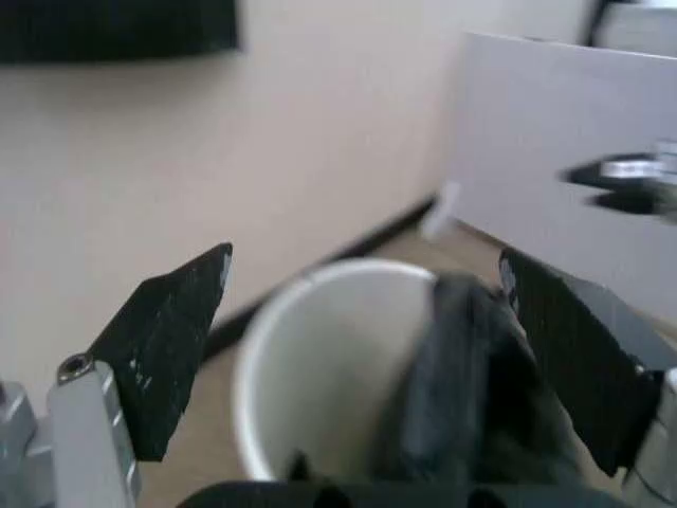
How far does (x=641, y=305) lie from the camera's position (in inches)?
31.26

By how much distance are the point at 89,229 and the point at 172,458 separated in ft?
0.897

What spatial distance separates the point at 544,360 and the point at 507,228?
97.7 cm

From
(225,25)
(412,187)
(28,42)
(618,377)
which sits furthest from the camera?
(412,187)

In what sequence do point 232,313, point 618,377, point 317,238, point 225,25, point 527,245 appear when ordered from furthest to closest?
point 527,245 > point 317,238 > point 232,313 > point 225,25 > point 618,377

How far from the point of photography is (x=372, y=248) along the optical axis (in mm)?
955

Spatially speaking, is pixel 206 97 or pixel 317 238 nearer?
pixel 206 97

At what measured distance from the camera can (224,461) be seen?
0.511m

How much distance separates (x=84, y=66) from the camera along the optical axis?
0.399m

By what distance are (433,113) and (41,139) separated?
951 mm

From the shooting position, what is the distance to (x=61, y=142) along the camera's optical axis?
0.405 m

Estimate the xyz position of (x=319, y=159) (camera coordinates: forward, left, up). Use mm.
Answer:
(743, 36, 161)

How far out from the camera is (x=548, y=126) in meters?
0.838

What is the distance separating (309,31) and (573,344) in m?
0.628

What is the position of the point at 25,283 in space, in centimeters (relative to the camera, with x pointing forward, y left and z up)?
(41.9, 38.6, -2.3)

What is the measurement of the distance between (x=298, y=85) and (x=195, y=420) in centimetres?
47.5

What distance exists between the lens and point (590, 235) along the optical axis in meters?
0.830

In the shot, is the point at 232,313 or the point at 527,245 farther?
the point at 527,245

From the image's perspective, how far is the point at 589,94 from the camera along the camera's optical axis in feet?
2.513

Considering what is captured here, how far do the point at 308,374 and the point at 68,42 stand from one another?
0.376 meters

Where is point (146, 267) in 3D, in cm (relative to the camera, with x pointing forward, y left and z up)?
(52.8, 29.6, -1.1)

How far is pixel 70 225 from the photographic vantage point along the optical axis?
437mm

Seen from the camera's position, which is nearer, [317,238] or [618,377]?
[618,377]
